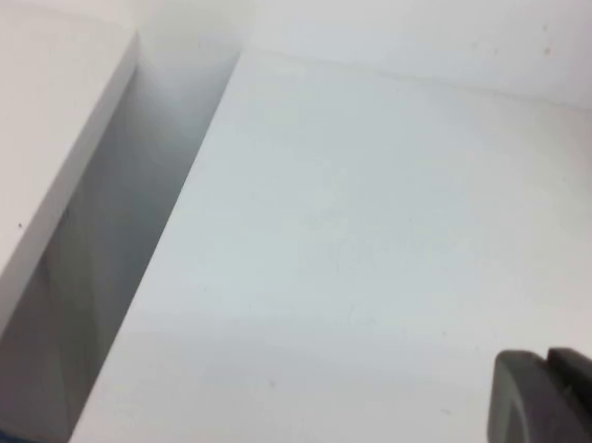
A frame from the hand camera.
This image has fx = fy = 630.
How far away does point 478,88 sit from the point where this was shot? Round it.
23 inches

point 218,69 or point 236,179 nearer to camera
Point 236,179

does point 339,12 sit further than 40 inches away from the lens
No

depth from camera for point 166,30
Round it.
23 inches

Point 591,254 is how far from the camera? Round it.
17 inches

